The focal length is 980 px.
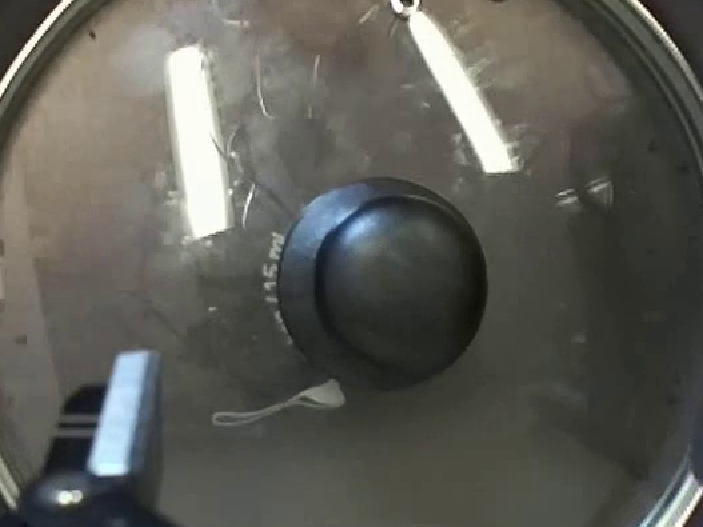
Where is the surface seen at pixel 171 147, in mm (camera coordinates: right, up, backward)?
(-56, 36, -301)

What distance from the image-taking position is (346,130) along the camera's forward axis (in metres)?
0.310

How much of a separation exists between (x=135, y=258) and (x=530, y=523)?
151 millimetres

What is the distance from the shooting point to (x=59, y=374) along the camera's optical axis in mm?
293

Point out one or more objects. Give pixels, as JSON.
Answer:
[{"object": "glass lid", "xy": [134, 159]}]

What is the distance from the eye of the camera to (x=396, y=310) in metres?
0.257

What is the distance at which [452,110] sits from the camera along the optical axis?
316 mm

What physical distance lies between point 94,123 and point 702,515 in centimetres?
22.5

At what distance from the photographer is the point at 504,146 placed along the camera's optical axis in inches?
12.57

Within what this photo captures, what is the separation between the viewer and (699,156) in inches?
12.71

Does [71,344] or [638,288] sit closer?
[71,344]

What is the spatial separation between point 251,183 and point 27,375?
3.60 inches

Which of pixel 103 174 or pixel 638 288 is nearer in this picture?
pixel 103 174

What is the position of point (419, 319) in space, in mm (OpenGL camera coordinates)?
(17, -15, -257)

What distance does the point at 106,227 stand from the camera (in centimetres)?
29.7

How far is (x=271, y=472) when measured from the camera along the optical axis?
30.5 cm
